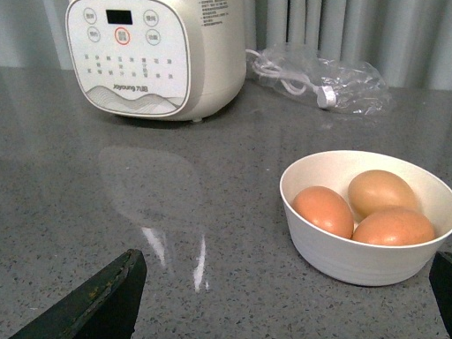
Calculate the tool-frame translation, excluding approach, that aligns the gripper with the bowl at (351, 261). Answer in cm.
Right 5.0 cm, then down 7.5 cm
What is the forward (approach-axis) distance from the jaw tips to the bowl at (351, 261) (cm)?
8.0 cm
